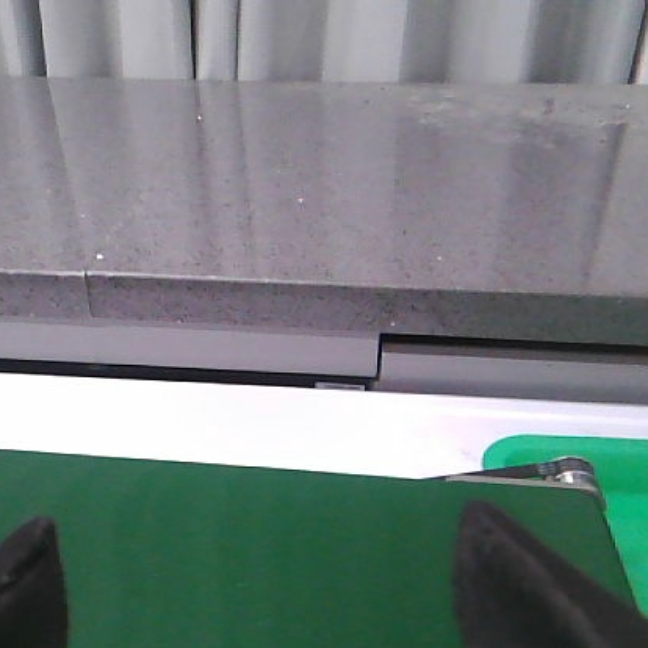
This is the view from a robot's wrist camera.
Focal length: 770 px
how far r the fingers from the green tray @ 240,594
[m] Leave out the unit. 0.244
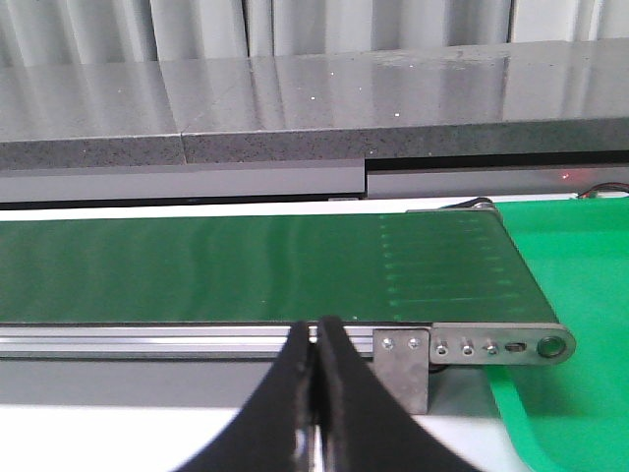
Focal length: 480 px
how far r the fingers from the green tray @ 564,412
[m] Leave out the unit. 0.261
